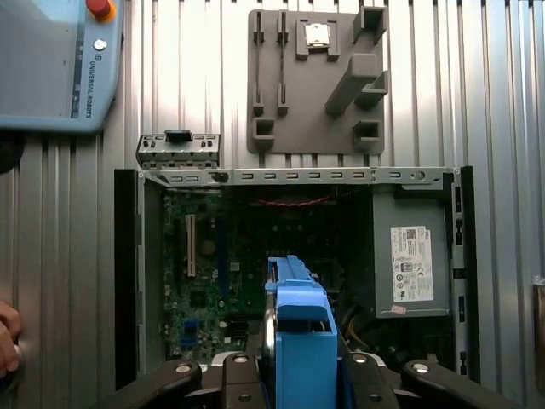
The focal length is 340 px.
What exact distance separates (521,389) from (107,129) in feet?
2.426

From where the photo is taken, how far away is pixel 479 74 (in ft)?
1.732

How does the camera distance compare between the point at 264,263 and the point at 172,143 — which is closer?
the point at 172,143

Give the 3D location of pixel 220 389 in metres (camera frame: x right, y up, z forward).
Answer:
(-0.016, -0.056, 0.103)

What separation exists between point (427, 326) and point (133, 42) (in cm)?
55.2

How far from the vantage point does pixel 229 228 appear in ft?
1.571

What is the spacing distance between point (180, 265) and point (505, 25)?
0.628 m

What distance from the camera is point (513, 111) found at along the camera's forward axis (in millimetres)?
528

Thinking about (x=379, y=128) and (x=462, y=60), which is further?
(x=462, y=60)

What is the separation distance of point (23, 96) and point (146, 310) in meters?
0.364

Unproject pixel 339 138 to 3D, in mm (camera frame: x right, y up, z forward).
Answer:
(101, 105, 506)

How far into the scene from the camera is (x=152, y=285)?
1.228 ft

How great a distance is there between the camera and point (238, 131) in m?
0.505

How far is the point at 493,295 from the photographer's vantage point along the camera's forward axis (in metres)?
0.515

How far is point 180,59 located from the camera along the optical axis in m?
0.506

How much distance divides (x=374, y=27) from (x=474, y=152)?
0.813ft

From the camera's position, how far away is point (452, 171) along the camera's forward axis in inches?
13.57

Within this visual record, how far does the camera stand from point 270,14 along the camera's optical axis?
50.5 centimetres

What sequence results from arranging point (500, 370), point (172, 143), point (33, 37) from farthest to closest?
point (500, 370) > point (33, 37) > point (172, 143)

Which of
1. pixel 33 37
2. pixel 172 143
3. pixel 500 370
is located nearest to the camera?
pixel 172 143

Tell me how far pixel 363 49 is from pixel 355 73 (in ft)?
0.586

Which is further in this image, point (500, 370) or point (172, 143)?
point (500, 370)

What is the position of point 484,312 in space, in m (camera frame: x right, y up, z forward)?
(0.326, -0.159, 0.513)
